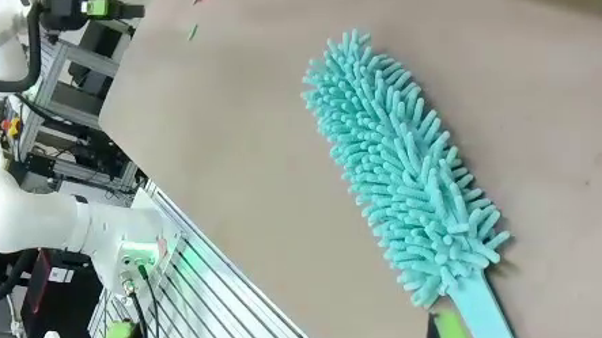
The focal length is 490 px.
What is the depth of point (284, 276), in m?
0.556
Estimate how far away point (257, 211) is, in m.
0.612
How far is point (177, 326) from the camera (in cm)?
92.2
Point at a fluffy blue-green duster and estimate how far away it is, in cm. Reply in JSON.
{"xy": [432, 219], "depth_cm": 39.9}
